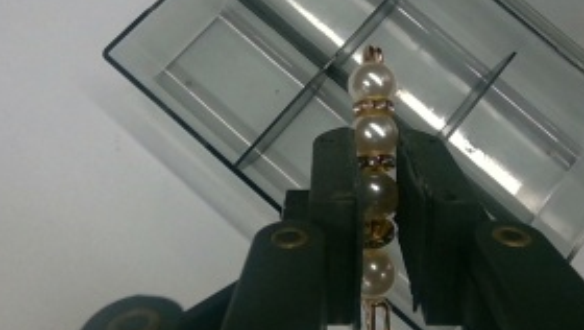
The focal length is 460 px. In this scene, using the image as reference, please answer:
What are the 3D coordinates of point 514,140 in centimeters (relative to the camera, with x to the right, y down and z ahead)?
(10.6, -1.1, 20.7)

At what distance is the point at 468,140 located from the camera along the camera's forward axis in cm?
20.7

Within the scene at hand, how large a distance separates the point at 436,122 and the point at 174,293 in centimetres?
14.0

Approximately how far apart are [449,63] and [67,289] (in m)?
0.199

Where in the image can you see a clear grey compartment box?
(207, 67)

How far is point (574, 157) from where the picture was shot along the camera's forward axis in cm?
20.5

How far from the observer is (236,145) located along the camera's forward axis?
21.0 cm

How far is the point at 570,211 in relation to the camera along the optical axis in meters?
0.188

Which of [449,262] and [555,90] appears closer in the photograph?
[449,262]

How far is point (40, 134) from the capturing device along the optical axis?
0.697 feet

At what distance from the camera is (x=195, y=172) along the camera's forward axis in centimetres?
20.9

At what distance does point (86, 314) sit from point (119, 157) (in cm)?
6.7

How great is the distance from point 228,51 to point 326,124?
58mm

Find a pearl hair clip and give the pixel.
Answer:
[374, 103]

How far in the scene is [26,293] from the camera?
203 millimetres

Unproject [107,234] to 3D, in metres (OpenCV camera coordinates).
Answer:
(-0.079, 0.030, 0.206)

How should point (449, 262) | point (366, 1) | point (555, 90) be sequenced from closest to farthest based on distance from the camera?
point (449, 262) → point (555, 90) → point (366, 1)

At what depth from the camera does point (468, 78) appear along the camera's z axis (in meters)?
0.212

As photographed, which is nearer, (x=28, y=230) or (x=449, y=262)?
(x=449, y=262)
